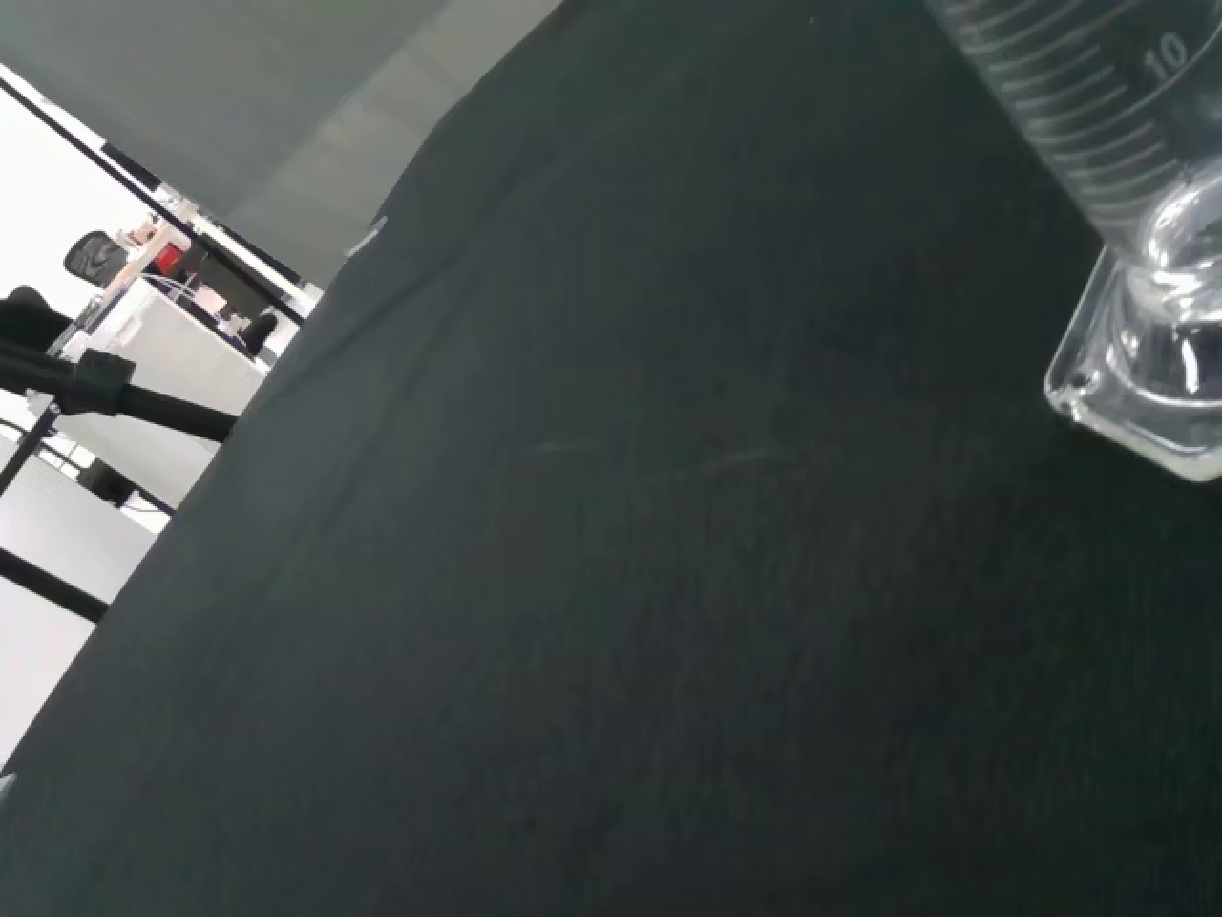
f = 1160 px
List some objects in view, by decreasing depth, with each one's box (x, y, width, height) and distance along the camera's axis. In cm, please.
- black office chair: [63, 231, 65, 57]; 601.6 cm
- white desk: [57, 281, 208, 225]; 257.8 cm
- white desk: [0, 458, 155, 306]; 239.7 cm
- black metal stand: [0, 342, 237, 281]; 72.1 cm

